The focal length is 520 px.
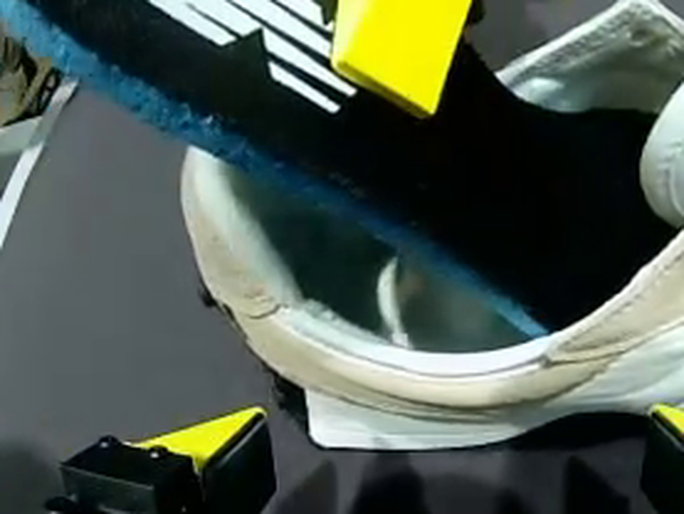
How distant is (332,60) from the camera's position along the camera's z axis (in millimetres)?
77

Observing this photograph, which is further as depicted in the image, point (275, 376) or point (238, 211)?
point (275, 376)

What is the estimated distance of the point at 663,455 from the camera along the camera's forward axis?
0.304 ft

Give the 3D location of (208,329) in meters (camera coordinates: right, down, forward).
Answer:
(-0.062, 0.033, 0.233)

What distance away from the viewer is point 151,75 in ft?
0.192

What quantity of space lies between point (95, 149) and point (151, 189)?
7.9 cm

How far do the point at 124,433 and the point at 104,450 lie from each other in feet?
0.533

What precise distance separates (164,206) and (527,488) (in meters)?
0.226

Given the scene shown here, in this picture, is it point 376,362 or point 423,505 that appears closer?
point 376,362

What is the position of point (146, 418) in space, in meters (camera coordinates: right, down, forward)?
(-0.092, 0.073, 0.221)

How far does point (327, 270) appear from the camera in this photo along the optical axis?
12.6cm

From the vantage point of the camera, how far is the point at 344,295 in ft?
0.419

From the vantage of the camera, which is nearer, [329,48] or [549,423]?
[329,48]

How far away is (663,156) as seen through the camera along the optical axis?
74 millimetres

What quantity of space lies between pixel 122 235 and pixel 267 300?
0.643 ft

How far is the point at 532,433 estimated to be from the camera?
0.568ft

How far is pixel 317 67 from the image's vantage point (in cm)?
7.6
